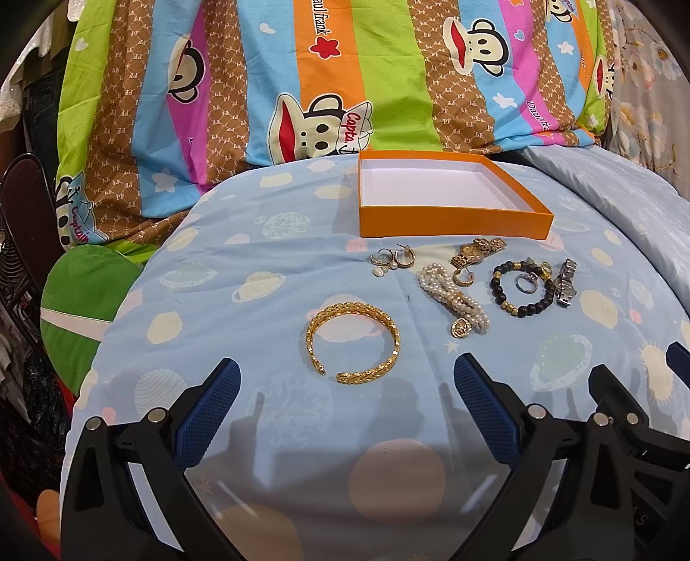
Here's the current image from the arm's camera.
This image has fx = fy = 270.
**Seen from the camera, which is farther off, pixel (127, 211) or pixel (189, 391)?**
Pixel (127, 211), I'd say.

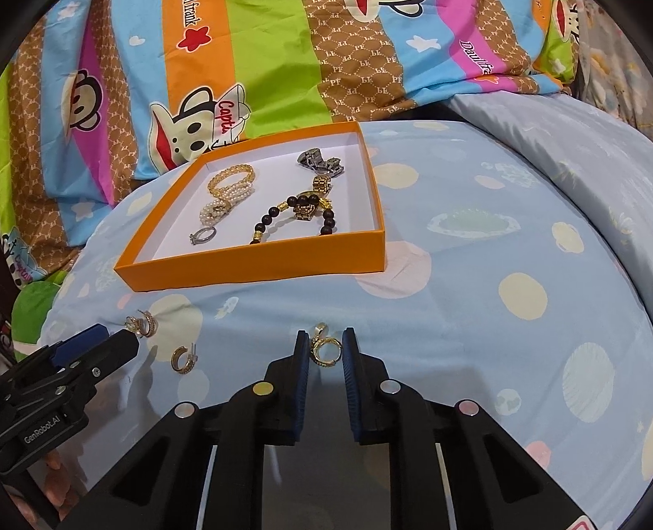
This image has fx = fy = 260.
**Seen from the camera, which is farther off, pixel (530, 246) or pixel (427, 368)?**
Pixel (530, 246), I'd say.

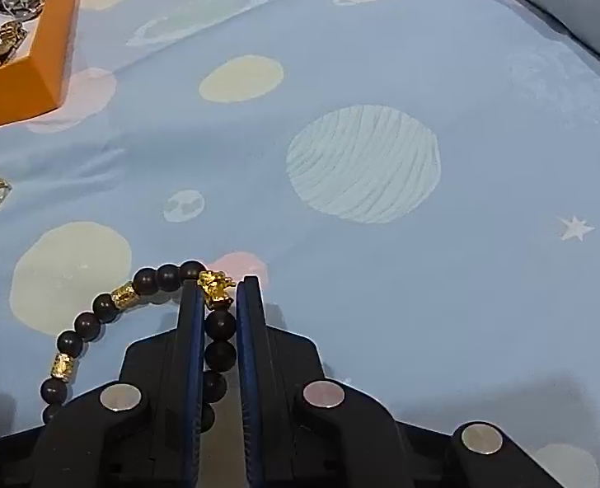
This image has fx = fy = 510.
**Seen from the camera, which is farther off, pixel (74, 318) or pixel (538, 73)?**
Pixel (538, 73), I'd say.

